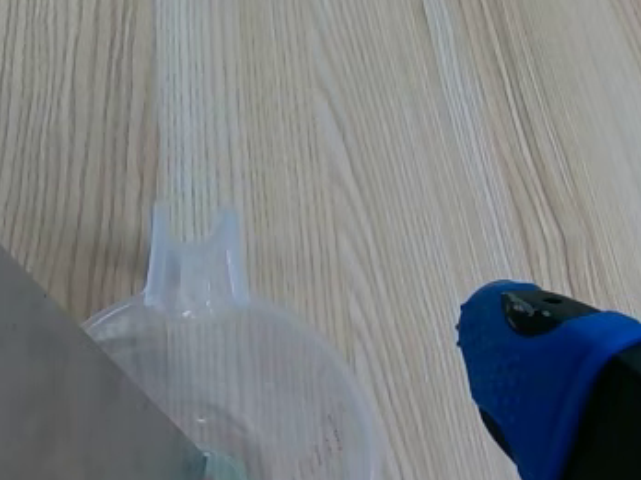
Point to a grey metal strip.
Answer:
[69, 451]

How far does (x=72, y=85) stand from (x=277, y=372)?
0.548 feet

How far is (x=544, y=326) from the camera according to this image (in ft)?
0.32

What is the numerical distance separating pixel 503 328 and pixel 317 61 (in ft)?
0.93

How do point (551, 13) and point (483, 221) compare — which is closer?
point (483, 221)

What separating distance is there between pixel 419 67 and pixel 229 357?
0.18 metres

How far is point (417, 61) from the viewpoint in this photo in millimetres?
379

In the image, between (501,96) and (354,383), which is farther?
(501,96)

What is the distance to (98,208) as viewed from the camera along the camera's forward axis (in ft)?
1.00

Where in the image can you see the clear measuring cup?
(319, 469)

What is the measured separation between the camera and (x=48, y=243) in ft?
0.96

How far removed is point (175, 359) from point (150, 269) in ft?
0.13

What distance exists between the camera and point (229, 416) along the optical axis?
273mm

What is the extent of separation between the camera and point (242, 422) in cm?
27.3

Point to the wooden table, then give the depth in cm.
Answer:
(409, 56), 38.0 cm

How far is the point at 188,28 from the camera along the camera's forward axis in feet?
1.19

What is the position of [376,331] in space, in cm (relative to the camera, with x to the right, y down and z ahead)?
(2.3, 3.9, 30.4)

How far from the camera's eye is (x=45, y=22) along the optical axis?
347 mm

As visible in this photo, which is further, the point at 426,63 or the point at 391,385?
the point at 426,63

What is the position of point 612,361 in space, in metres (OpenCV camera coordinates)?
(0.034, 0.014, 0.087)
